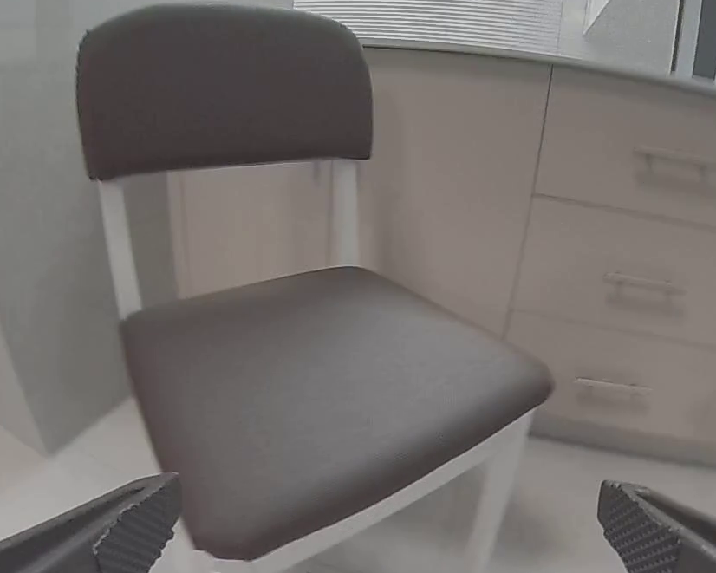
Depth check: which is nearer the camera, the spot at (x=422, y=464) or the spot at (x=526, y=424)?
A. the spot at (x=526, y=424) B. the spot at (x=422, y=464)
B.
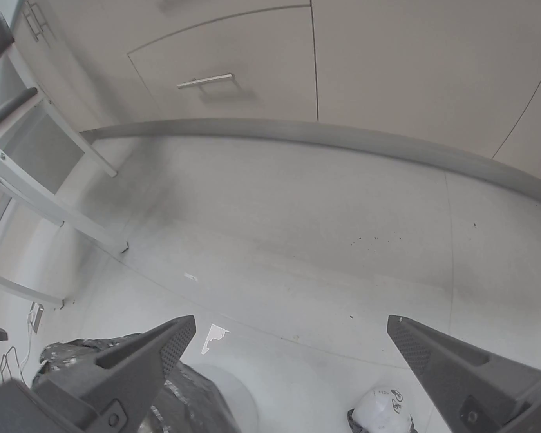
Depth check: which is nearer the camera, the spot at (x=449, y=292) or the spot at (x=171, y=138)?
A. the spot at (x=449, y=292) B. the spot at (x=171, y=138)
A.
